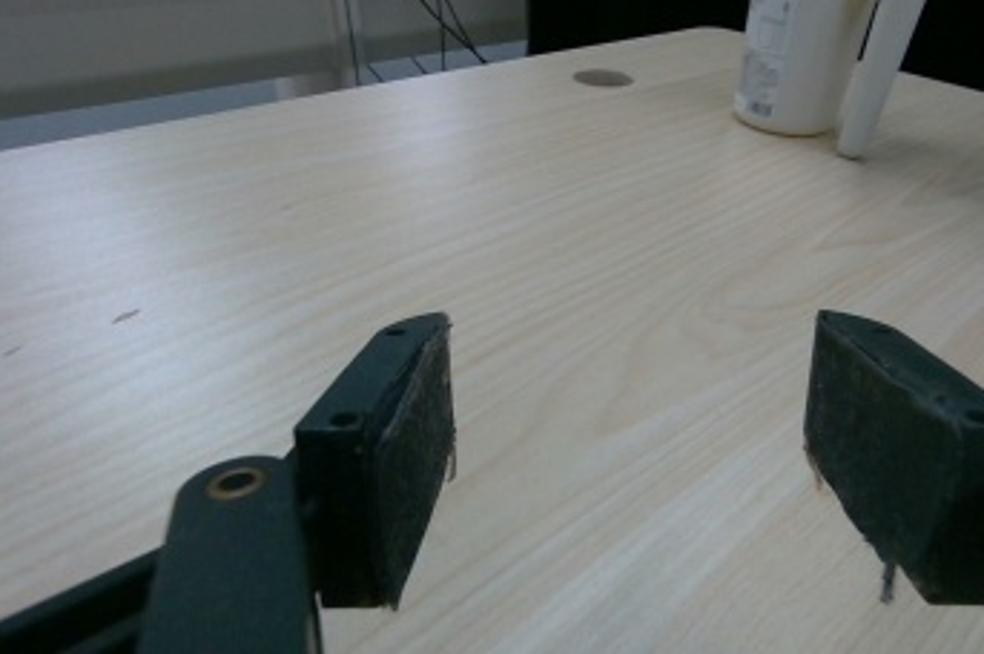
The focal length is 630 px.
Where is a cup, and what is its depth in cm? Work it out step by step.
Position in the image: (798, 44)
Opposite edges: (746, 41), (900, 64)
Apparent size = sqrt((900 - 746)^2 + (64 - 41)^2) = 156 px
Physical size: about 9.2 cm
Distance = focal length * physical size / apparent size = 630 * 9.2 / 156 = 37.2 cm
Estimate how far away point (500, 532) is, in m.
0.16
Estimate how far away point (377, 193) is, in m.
0.31
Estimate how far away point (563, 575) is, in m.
0.15
